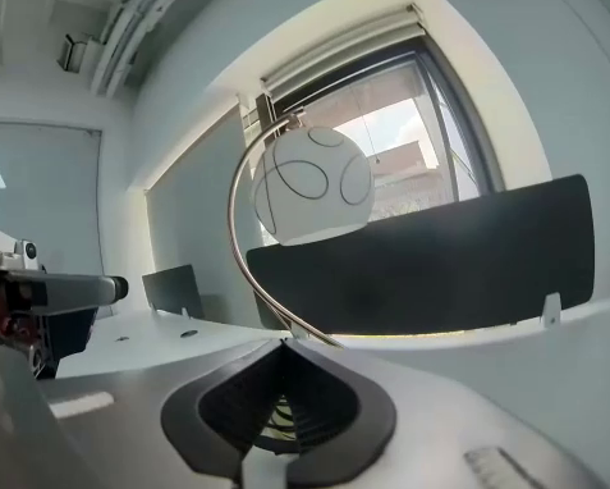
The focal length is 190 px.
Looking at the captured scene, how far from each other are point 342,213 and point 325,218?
1.6cm

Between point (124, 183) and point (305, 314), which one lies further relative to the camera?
point (124, 183)

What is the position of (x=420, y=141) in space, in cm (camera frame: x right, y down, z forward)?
(46.5, -41.0, 66.8)

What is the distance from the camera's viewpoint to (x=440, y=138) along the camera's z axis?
643 millimetres

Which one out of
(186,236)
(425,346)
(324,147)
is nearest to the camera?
(324,147)

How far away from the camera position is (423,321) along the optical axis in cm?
32.3

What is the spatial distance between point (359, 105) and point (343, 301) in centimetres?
79.6

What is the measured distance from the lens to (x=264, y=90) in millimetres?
713

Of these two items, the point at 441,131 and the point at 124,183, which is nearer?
the point at 441,131

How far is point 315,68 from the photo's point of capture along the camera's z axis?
2.041 ft

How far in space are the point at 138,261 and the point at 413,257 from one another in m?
1.783

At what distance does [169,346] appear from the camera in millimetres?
502

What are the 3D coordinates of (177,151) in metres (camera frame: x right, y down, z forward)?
(-0.788, -0.583, 0.995)

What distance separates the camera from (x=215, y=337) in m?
0.553

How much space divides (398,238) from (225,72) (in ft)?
2.935

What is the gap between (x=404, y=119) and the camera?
66.6 centimetres

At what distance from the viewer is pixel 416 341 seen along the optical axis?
1.121 feet

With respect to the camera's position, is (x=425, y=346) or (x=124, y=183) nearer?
(x=425, y=346)

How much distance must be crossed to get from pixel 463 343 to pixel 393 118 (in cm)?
80.7

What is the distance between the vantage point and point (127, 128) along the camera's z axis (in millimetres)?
1213

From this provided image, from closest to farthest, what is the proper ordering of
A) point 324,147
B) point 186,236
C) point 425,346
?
1. point 324,147
2. point 425,346
3. point 186,236

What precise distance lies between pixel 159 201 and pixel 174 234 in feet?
1.175

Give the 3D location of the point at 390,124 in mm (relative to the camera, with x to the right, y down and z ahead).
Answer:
(356, -488, 692)
